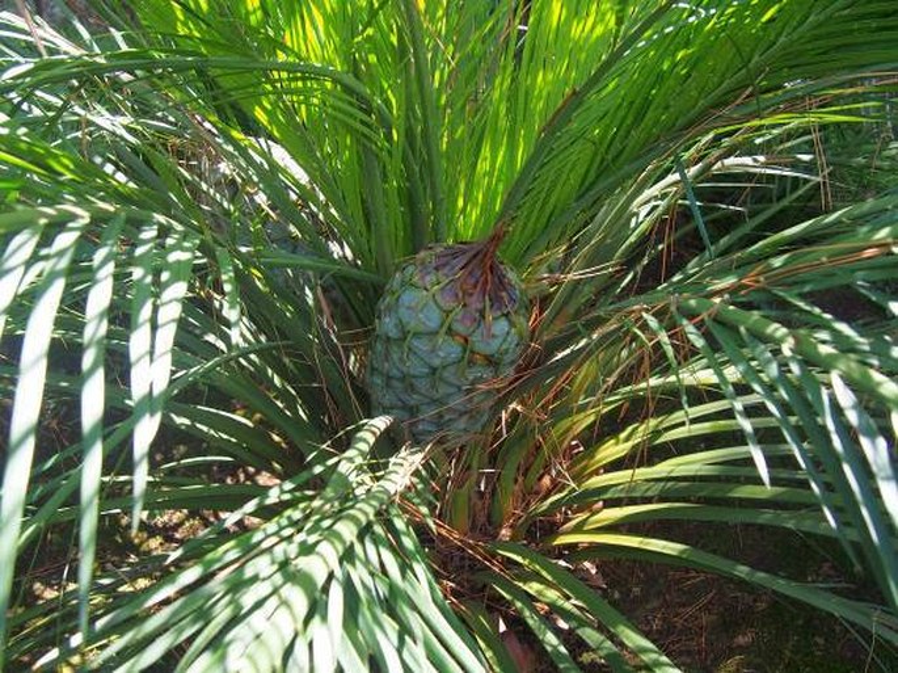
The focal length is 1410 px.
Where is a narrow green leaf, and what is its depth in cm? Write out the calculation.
Position in the image: (93, 406)
Edges: (81, 638), (113, 221)
Size in the image = √((113 - 81)² + (638 - 221)²) = 418 px
Real size ≈ 31.0 cm
Distance from the camera = focal length · real size / size in the image = 1410 · 31.0 / 418 = 104.6 cm
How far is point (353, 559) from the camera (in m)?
1.25
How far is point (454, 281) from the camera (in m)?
1.51
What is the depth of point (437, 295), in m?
1.51
